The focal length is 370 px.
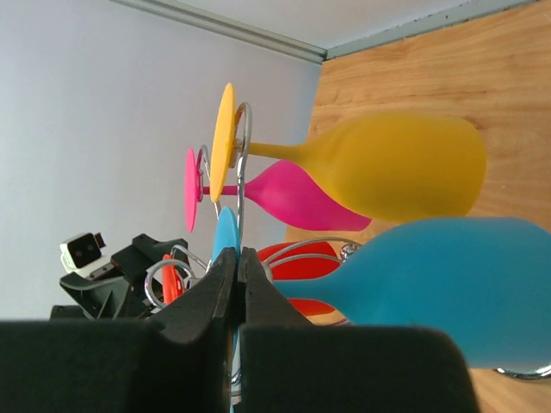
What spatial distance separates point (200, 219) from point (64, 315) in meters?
0.427

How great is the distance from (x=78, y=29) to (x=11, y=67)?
0.478 ft

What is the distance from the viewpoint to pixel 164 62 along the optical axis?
773mm

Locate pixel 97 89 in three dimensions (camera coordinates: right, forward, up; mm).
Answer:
(-366, 738, 240)

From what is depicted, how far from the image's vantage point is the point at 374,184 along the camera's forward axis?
239 millimetres

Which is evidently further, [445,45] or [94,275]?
[445,45]

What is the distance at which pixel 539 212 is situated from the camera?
380 mm

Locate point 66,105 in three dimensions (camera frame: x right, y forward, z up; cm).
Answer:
(-42.3, 72.3, 20.5)

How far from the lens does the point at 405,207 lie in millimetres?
246

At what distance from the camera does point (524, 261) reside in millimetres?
148

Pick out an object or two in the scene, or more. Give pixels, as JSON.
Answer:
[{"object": "teal glass", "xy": [444, 288]}]

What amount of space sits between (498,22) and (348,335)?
541 millimetres

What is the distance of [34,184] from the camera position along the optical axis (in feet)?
2.411

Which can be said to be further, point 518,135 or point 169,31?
point 169,31

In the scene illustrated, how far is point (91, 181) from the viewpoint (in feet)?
2.540

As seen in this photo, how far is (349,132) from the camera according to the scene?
24.4cm

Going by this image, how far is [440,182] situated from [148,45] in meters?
0.710

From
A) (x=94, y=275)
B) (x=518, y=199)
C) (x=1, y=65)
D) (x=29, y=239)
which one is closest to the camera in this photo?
(x=518, y=199)
